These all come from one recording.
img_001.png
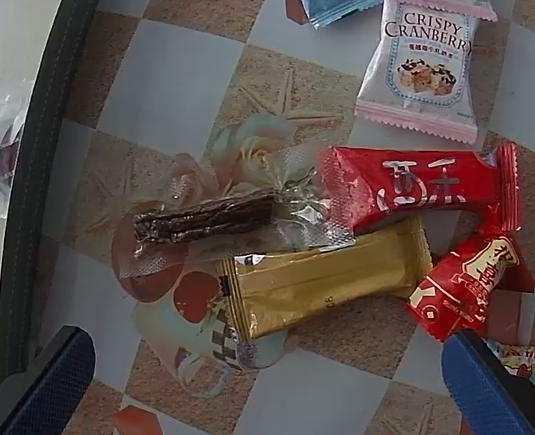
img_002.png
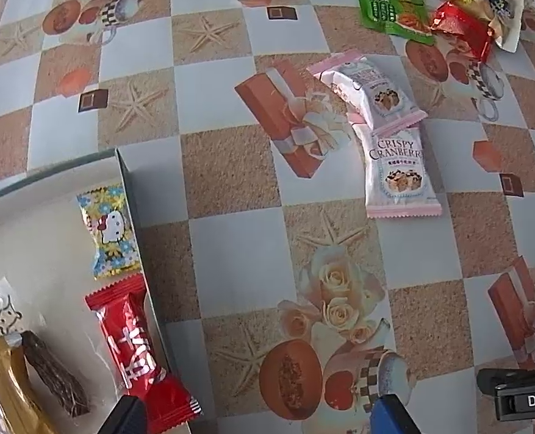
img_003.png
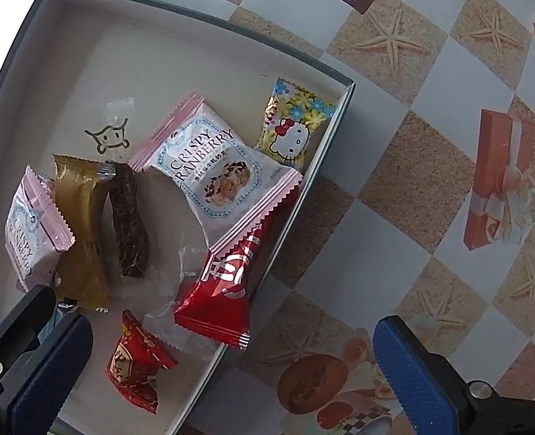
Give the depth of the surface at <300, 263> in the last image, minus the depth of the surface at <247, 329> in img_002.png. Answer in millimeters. 42
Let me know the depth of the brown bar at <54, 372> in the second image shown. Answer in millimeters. 195
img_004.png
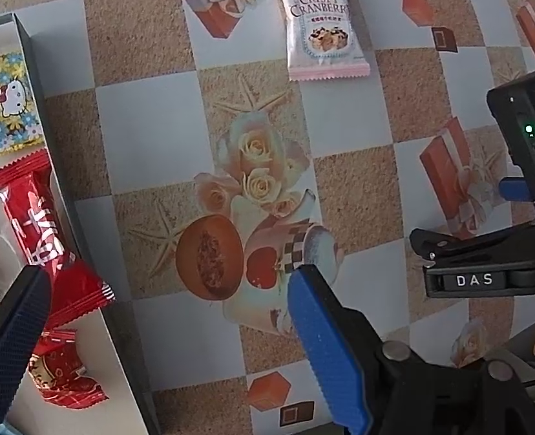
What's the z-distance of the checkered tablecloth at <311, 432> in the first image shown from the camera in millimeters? 199
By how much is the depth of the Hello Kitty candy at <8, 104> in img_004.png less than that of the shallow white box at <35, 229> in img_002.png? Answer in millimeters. 47
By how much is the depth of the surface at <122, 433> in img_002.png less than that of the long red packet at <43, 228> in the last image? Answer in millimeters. 92
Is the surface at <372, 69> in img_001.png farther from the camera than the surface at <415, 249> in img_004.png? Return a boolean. false
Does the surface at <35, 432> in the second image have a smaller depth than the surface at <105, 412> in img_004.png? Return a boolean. true
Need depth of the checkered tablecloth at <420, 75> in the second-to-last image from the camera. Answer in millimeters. 255
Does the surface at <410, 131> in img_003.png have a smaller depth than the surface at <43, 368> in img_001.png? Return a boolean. false
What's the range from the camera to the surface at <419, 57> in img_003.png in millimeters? 253
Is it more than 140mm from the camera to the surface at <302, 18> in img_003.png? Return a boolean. true
